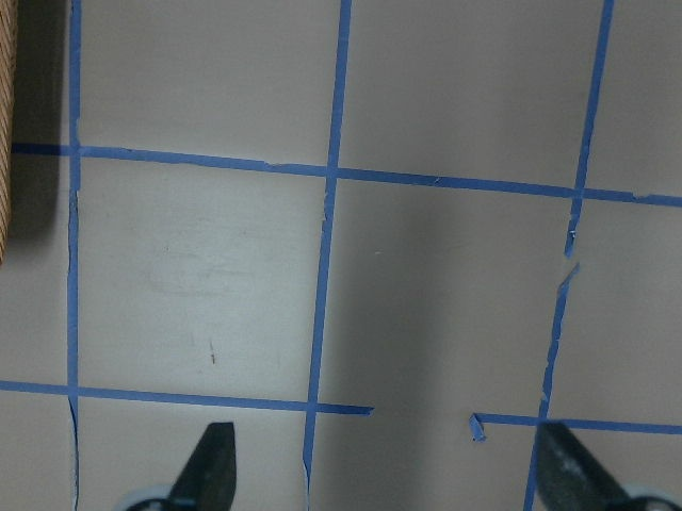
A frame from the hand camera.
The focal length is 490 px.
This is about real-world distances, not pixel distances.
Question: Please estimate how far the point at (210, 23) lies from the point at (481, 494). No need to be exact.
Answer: Around 545 mm, point to point.

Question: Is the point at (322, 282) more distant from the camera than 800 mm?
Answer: nope

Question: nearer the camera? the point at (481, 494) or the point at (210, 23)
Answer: The point at (210, 23) is nearer.

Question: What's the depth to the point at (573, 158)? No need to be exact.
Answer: Close to 476 mm.

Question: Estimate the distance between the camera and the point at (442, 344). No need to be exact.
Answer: The camera is 502 mm from the point at (442, 344).

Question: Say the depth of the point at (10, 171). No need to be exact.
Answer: That's 423 mm.

